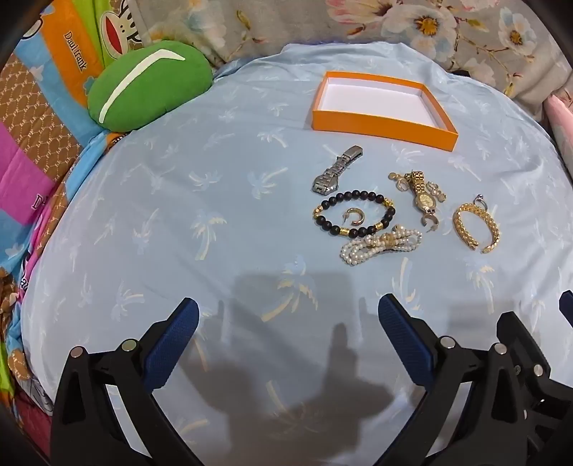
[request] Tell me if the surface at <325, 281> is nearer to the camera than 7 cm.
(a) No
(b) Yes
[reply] a
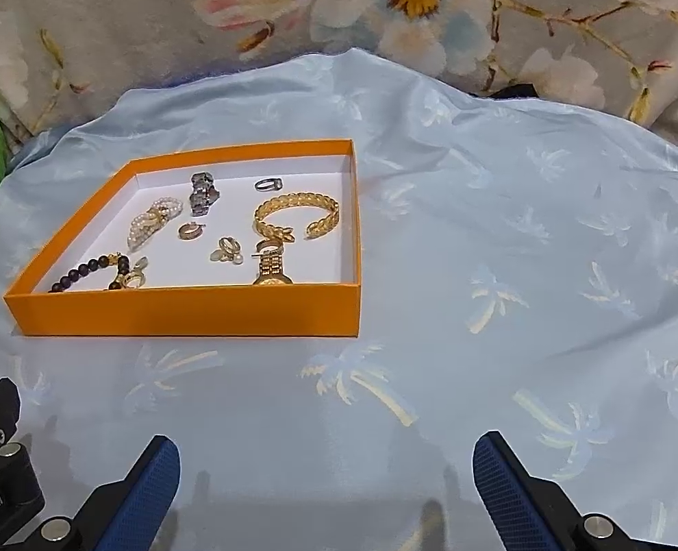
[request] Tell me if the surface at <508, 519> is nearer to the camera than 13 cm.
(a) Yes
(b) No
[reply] a
